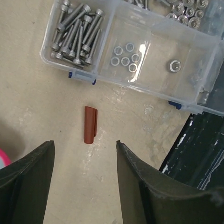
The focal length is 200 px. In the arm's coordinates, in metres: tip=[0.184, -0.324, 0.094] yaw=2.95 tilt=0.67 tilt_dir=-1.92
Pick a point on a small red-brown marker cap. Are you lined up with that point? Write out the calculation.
Small red-brown marker cap: at (90, 123)
Spot straight below the gripper: (78, 123)
Offset right in the picture: about 0.013 m
Offset up in the picture: about 0.001 m
Picture right, in the arm's axes = (cos(yaw), sin(yaw)) = (cos(2.95), sin(2.95)) = (-0.982, 0.190)
Picture up, in the arm's axes = (-sin(yaw), cos(yaw)) = (-0.190, -0.982)
Move = offset right * picture right + offset up * picture up = 0.013 * (-0.982, 0.190) + 0.001 * (-0.190, -0.982) = (-0.013, 0.001) m
New position = tip + move = (0.184, -0.324) + (-0.013, 0.001) = (0.171, -0.323) m
Distance to move = sqrt((-0.013)^2 + 0.001^2) = 0.013 m
Lined up (within 0.02 m)? 0.013 < 0.02, so yes
